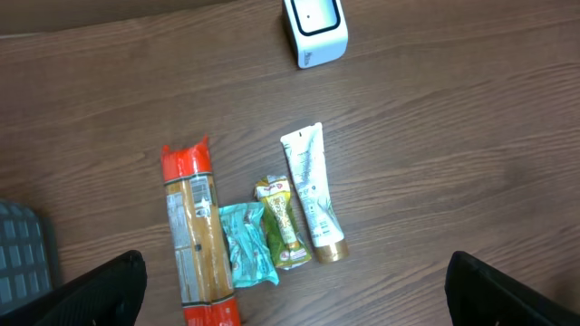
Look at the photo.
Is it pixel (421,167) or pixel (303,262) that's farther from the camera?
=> Pixel (421,167).
